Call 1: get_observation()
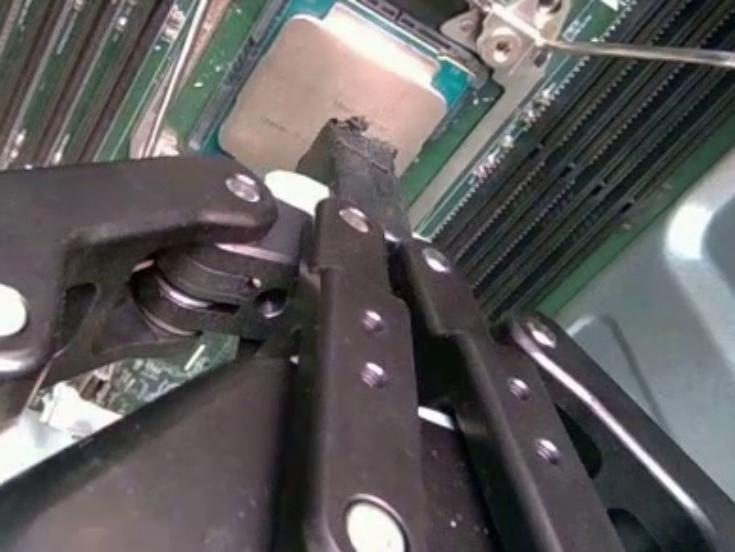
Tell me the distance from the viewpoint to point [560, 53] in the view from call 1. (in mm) roughly 173 mm
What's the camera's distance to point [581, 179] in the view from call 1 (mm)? roughly 193 mm
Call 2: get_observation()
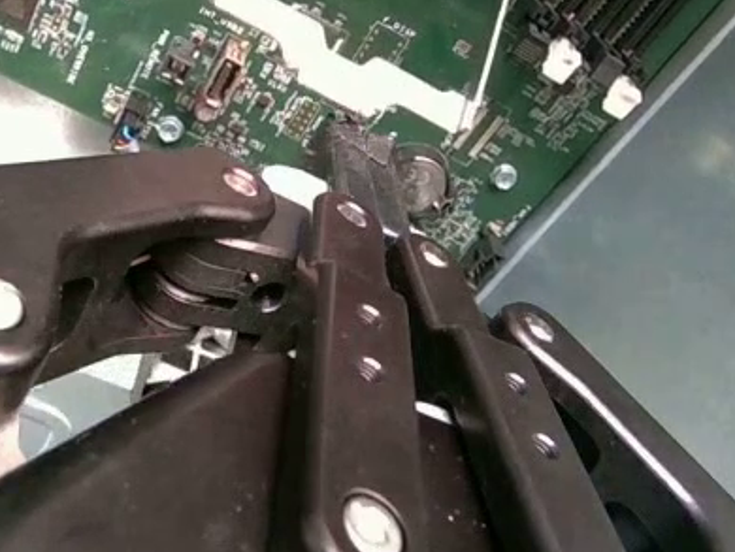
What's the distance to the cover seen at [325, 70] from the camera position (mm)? roughly 204 mm
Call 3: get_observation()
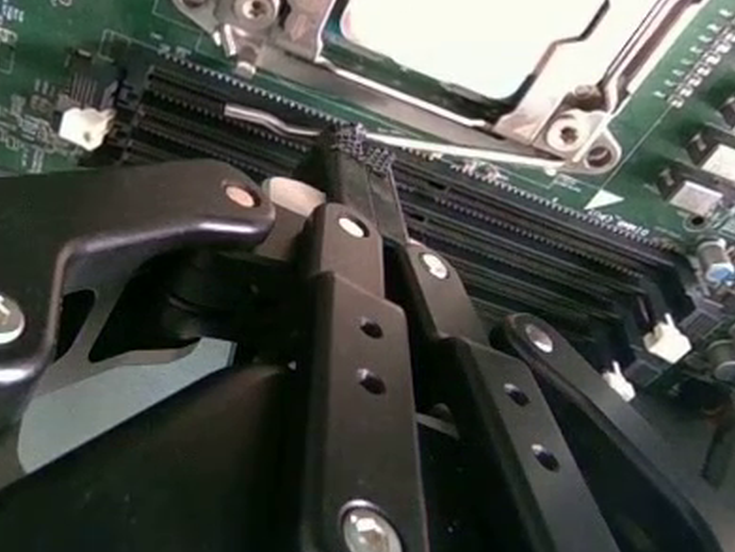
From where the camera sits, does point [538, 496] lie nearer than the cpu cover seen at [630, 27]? yes
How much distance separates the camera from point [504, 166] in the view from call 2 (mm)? roughly 228 mm
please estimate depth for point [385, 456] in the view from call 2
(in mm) roughly 75 mm
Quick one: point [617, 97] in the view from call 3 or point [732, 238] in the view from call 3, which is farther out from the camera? point [732, 238] in the view from call 3
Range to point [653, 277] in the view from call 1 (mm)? roughly 201 mm
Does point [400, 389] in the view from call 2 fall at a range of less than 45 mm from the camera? no
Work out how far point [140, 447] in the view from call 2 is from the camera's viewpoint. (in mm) roughly 68 mm
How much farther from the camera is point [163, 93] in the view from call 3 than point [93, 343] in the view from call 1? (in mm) 54 mm
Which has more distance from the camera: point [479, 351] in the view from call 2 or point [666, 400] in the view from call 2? point [666, 400] in the view from call 2
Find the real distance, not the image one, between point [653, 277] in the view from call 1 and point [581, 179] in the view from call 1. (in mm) roughly 33 mm
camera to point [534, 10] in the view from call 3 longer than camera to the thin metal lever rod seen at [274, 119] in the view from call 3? no
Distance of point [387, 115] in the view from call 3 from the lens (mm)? roughly 162 mm
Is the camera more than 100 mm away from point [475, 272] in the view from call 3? yes
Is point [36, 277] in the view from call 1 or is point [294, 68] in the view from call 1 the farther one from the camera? point [294, 68] in the view from call 1
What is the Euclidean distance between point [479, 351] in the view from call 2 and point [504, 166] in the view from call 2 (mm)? roughly 133 mm
